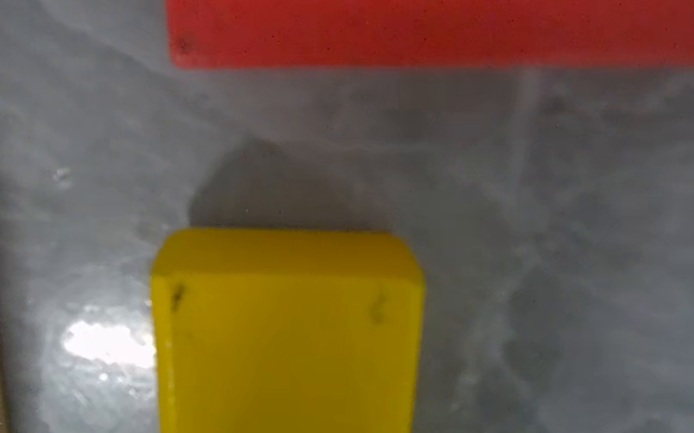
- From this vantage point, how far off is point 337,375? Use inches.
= 2.5
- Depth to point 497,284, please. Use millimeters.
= 80
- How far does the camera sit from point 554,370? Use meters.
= 0.084
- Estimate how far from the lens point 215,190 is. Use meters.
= 0.074
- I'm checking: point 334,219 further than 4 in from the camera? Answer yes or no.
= no
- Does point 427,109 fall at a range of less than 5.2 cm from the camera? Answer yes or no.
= no
